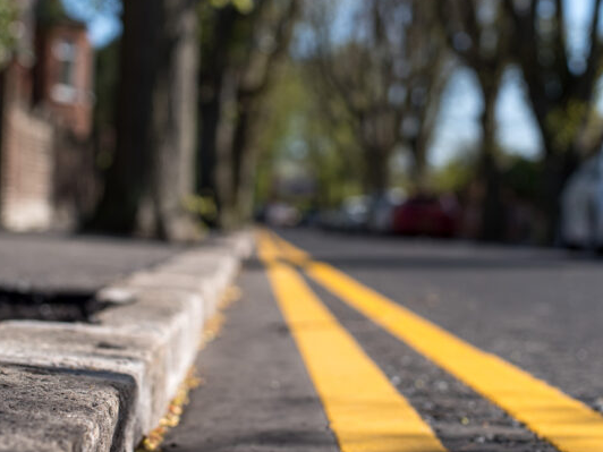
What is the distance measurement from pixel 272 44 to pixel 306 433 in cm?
2425

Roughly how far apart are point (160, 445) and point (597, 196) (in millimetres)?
10894

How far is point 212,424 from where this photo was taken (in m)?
3.15

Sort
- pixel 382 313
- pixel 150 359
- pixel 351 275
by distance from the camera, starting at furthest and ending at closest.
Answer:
pixel 351 275
pixel 382 313
pixel 150 359

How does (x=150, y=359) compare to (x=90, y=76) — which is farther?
(x=90, y=76)

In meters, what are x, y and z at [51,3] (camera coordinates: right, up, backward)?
(-5.81, 5.17, -24.71)

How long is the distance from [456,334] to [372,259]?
7.08 m

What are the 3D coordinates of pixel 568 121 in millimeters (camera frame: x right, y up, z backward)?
(5110, 1996, -20407)

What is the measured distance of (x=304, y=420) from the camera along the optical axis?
3.19 meters

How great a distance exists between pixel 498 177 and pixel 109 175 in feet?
54.1

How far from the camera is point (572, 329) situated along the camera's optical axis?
5.41m

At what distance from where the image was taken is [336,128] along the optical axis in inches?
2074

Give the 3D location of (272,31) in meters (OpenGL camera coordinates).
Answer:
(-0.73, 4.94, -26.96)

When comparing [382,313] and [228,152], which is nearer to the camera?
[382,313]

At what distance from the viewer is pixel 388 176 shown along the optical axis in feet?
138

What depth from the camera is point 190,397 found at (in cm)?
356

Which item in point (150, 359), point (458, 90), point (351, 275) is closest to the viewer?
point (150, 359)

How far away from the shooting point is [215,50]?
22.1 m

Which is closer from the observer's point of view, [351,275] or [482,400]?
[482,400]

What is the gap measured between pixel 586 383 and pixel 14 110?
685 inches

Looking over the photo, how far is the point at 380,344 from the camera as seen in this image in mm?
4784

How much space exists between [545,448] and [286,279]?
627 cm

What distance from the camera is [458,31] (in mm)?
28483
